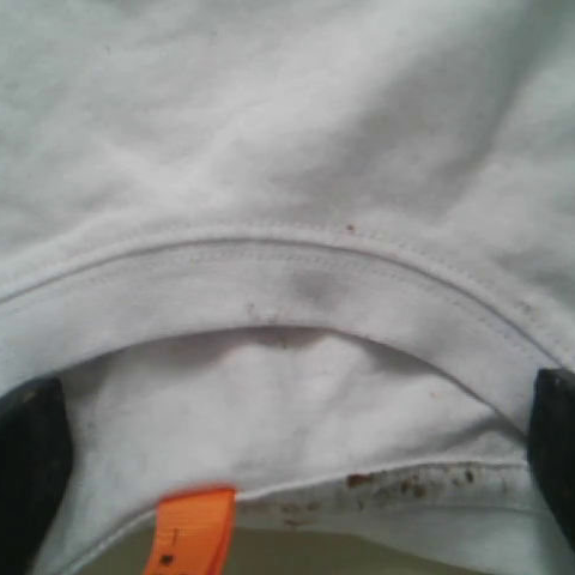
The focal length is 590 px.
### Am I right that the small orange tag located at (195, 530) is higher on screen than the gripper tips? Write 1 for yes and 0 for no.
0.

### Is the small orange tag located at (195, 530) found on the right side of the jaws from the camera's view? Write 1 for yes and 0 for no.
0

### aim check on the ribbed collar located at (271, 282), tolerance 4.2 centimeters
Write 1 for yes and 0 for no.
1

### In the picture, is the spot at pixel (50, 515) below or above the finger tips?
The spot at pixel (50, 515) appears below the finger tips in the picture.

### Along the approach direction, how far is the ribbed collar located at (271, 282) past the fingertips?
About 0.4 inches, forward only.

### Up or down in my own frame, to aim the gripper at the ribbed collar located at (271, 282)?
You'd move up.

